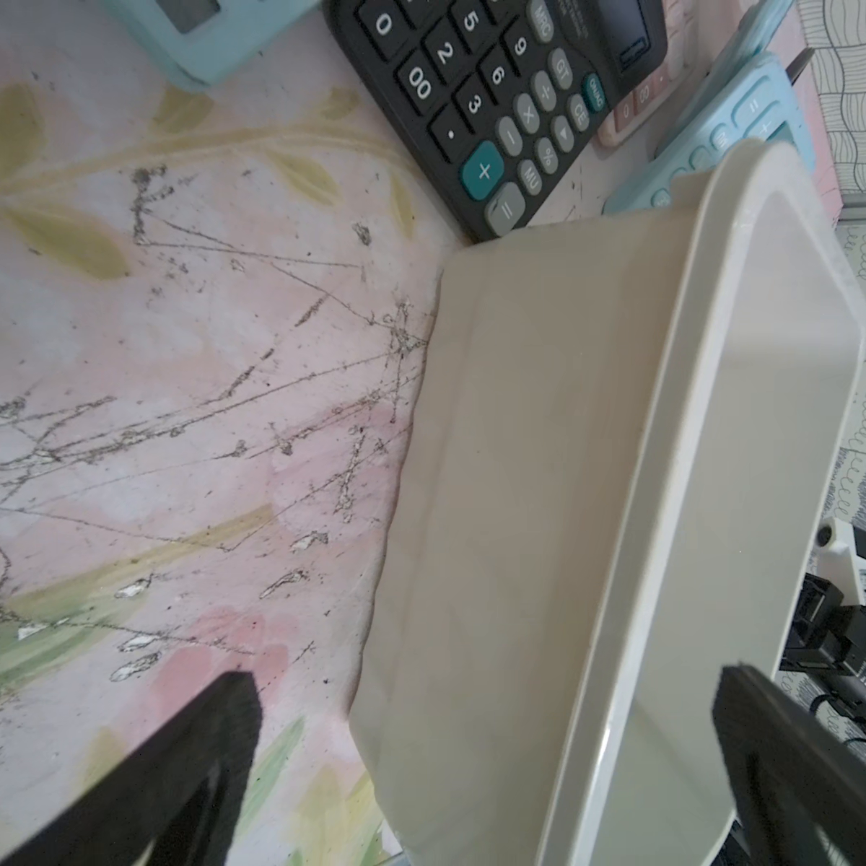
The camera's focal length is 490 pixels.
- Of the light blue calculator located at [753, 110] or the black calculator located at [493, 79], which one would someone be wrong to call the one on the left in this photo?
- The light blue calculator
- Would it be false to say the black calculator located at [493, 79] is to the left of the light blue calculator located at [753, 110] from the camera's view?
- No
